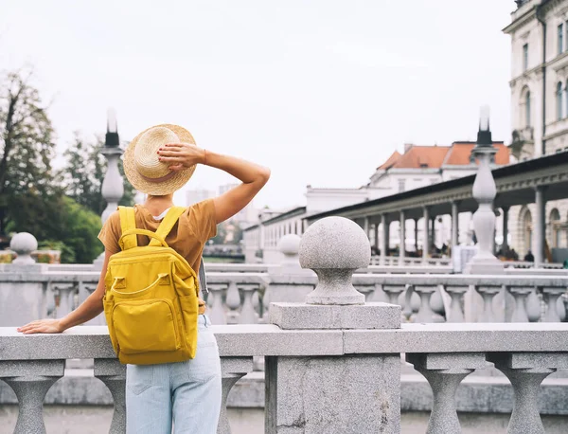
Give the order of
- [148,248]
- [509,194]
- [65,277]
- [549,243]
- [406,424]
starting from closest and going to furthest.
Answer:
[148,248] < [406,424] < [65,277] < [509,194] < [549,243]

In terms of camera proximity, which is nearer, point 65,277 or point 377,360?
point 377,360

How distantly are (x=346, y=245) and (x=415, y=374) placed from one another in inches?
163

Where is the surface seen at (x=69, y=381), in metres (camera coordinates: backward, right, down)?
(-6.74, -2.32, 1.78)

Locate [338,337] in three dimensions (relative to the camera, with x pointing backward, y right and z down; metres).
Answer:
(-2.97, 0.26, 0.58)

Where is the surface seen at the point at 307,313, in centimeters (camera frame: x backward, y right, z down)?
(-302, 11, 47)

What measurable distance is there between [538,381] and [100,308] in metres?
2.20

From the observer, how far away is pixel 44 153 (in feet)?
132

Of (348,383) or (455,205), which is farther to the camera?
(455,205)

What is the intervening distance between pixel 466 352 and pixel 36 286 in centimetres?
646

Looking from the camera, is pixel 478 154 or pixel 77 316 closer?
pixel 77 316

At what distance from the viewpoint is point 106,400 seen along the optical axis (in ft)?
22.5

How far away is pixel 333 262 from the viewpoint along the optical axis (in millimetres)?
3010

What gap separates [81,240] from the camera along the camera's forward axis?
47719mm

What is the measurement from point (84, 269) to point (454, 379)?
9.77 meters

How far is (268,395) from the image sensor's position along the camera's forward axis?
3.21 metres

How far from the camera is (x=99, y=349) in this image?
2.88 meters

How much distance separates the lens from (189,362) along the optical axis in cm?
246

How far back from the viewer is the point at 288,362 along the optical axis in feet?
9.84

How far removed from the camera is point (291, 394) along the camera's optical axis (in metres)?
3.00

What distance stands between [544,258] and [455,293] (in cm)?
1655

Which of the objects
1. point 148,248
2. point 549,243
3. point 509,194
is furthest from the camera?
point 549,243

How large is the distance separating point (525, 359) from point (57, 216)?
43.1 meters
